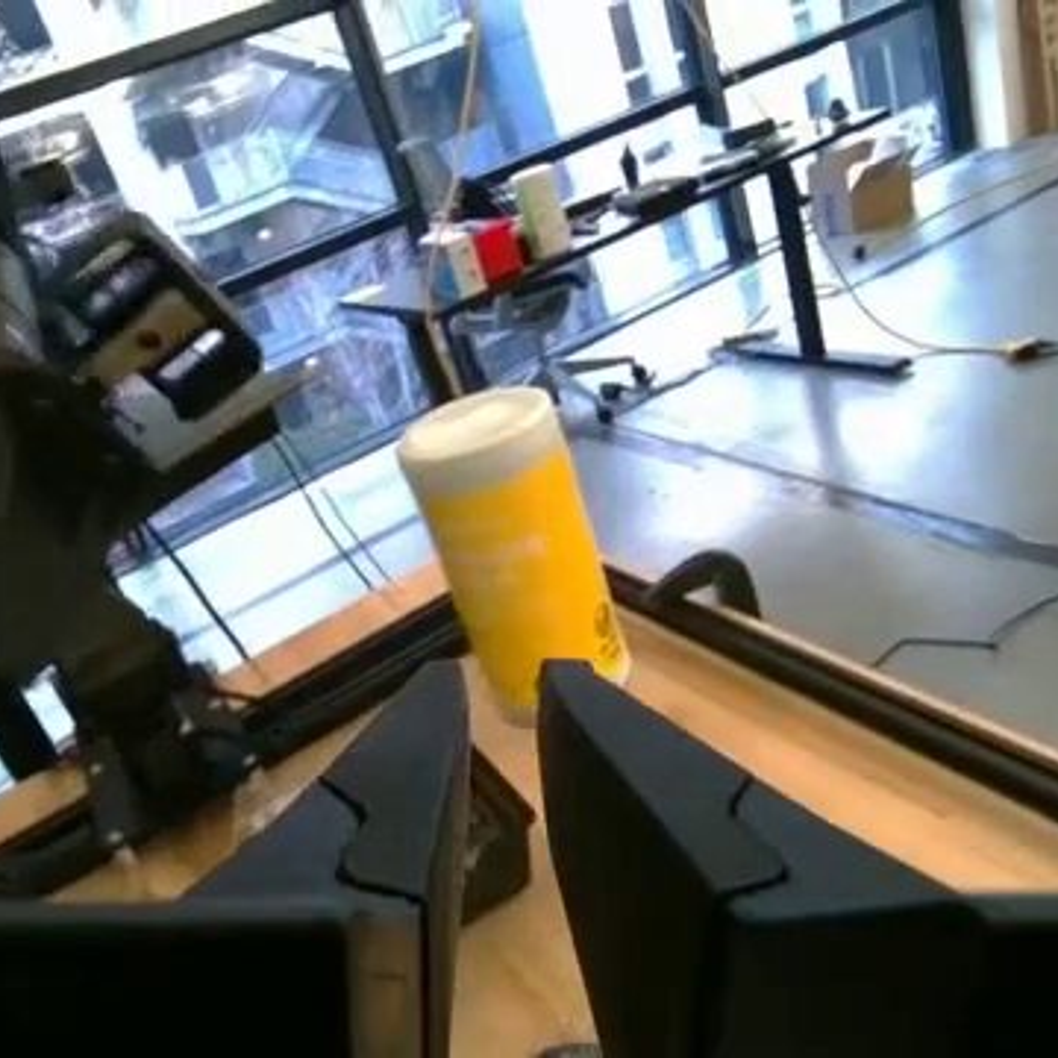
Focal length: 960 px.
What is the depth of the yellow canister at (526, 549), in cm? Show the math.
Real size ≈ 9.8 cm
Edge pixels: (448, 580), (588, 526)
Apparent size = √((588 − 448)² + (580 − 526)²) = 150 px
Depth = focal length × real size ÷ apparent size = 960 × 9.8 ÷ 150 = 62.7 cm
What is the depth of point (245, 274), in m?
3.694
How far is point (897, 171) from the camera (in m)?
4.089
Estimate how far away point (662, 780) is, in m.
0.074
